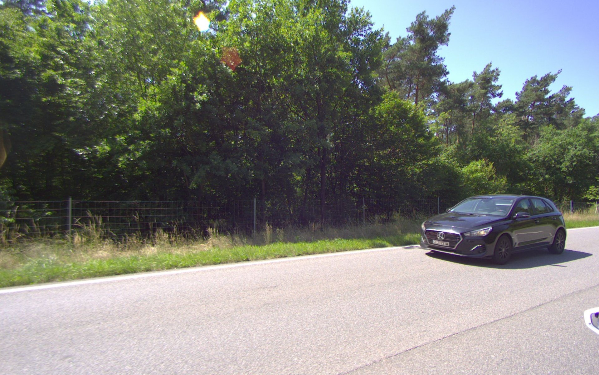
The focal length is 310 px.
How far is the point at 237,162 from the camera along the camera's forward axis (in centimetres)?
1251

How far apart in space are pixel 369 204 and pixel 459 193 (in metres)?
6.74

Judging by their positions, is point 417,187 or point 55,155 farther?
point 417,187

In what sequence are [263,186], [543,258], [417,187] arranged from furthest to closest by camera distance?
[417,187]
[263,186]
[543,258]

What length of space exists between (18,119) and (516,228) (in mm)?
16916

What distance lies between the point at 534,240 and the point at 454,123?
38847 mm

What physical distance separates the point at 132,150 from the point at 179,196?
286cm

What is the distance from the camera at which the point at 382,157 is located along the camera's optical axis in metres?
22.5

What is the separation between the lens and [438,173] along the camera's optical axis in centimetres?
1977

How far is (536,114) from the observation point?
1729 inches

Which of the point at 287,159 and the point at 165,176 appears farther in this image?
the point at 165,176

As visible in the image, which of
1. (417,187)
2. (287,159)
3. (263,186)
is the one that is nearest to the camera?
(287,159)

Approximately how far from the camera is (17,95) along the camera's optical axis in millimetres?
12762

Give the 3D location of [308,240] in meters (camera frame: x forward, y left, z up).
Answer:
(9.57, -0.21, -1.51)

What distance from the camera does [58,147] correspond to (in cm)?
1308

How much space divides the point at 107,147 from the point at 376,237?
937cm

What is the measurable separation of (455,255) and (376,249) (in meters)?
1.78

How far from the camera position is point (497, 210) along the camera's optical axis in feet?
26.8

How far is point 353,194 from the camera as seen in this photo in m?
23.0

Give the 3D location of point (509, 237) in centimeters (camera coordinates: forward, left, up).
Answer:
(711, -482, -106)

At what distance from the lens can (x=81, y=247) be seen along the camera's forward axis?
7.09m

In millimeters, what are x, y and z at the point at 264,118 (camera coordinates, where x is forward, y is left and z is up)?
(11792, 1432, 2628)

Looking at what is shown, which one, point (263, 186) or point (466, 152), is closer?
point (263, 186)
